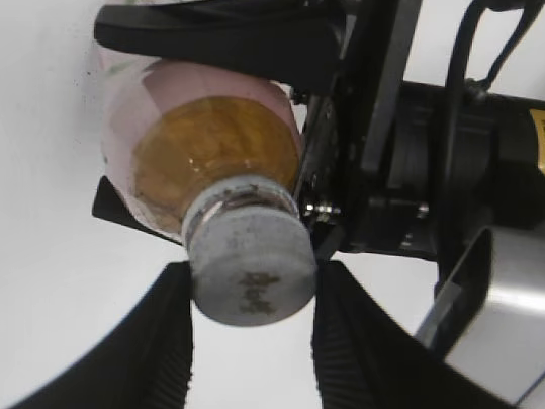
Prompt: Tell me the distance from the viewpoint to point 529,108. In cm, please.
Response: I'd estimate 17.0 centimeters.

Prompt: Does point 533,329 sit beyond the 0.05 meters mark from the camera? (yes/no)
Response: Yes.

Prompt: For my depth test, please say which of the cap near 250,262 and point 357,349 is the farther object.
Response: Looks like the cap near 250,262.

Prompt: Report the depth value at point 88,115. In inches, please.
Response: That's 12.2 inches.

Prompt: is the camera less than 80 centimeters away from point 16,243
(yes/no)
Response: Yes.

